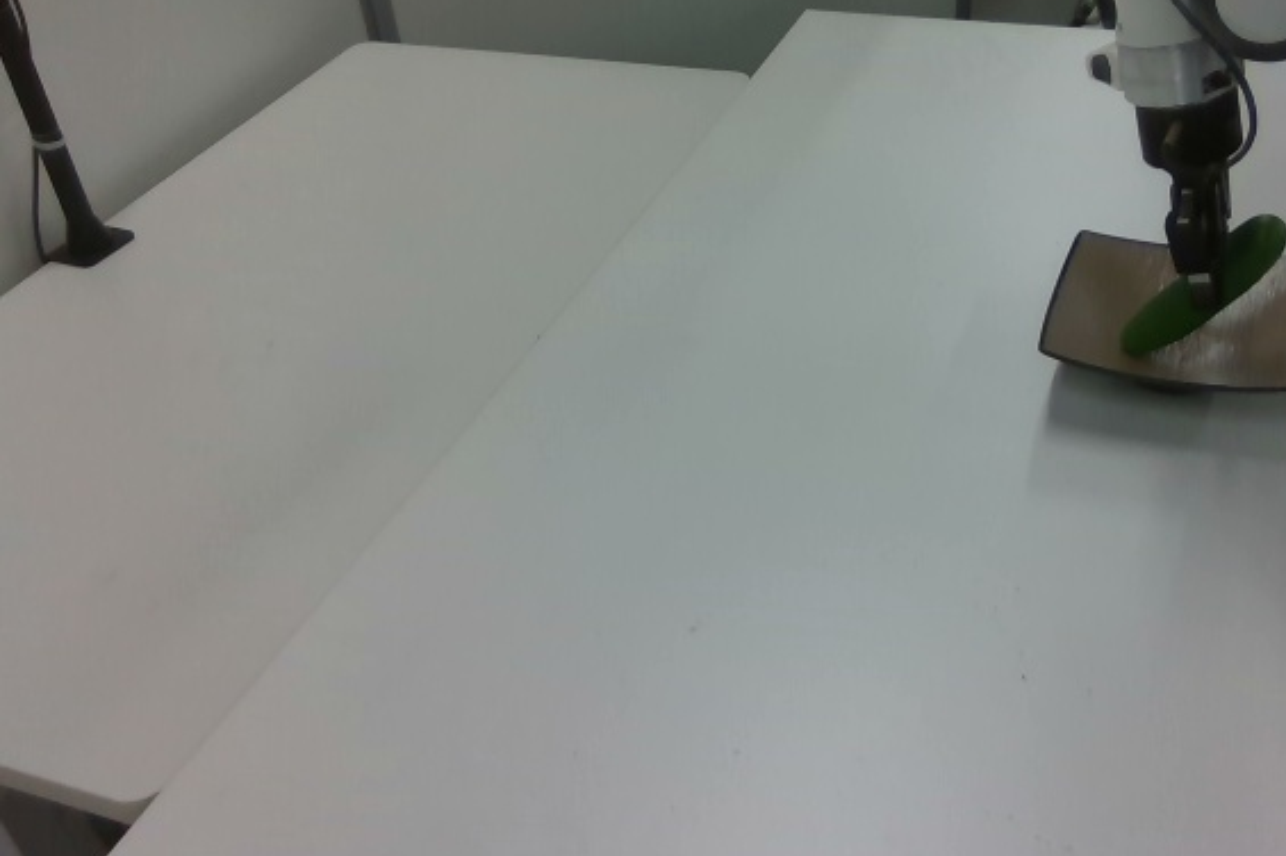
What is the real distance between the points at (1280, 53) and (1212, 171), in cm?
19.8
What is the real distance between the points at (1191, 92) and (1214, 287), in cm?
17.4
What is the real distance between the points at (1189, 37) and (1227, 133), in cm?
8.8
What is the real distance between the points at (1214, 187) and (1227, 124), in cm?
5.5
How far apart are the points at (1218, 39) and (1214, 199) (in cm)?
18.8
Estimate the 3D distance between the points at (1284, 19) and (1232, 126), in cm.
17.7
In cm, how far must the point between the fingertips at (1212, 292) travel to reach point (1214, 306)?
3.2
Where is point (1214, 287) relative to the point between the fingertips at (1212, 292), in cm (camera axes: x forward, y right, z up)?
-3.2, -0.9, 0.2
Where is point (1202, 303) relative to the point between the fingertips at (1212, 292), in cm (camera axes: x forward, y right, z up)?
-2.7, -1.7, -1.1
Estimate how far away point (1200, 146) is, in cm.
104.5
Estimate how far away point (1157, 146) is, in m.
1.061
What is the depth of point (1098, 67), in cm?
110.3
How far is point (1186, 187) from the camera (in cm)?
106.5
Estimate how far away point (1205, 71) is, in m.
1.011
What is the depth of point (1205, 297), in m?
1.116
